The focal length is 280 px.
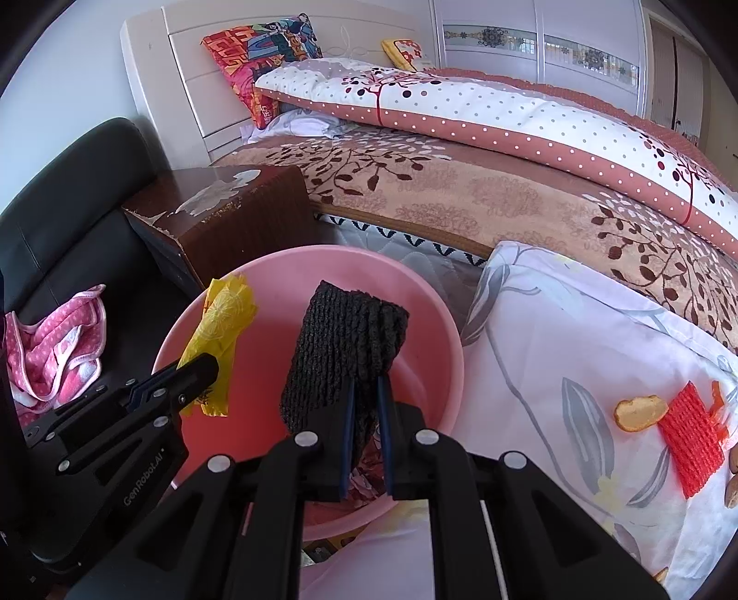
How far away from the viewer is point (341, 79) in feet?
1.534

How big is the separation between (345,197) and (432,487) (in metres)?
0.366

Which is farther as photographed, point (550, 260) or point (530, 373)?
point (550, 260)

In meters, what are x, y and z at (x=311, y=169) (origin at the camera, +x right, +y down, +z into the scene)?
(-0.094, -0.245, 0.434)

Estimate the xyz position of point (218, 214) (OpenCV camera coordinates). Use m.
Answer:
(-0.154, -0.103, 0.254)

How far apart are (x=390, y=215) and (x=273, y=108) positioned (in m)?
0.622

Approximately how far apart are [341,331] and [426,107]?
0.472 meters

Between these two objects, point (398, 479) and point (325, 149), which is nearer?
point (398, 479)

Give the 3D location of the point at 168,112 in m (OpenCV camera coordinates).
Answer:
(-0.534, -0.542, 0.475)

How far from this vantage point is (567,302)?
202 mm

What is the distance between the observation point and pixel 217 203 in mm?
269

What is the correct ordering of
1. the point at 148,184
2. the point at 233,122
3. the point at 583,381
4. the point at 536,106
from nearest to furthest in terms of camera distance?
1. the point at 583,381
2. the point at 536,106
3. the point at 148,184
4. the point at 233,122

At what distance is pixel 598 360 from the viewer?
0.167 meters

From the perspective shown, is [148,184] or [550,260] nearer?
[550,260]

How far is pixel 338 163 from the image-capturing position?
43.3 centimetres

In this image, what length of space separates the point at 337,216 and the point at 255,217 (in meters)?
0.127

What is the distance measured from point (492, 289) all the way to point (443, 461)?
0.205 m

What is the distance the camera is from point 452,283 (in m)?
0.355

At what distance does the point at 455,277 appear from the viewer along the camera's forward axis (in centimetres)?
34.4

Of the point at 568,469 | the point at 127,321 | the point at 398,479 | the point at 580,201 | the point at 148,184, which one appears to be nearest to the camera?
the point at 398,479

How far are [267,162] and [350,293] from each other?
0.500m

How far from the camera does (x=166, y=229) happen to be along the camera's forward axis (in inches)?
10.04

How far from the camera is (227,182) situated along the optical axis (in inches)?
12.56
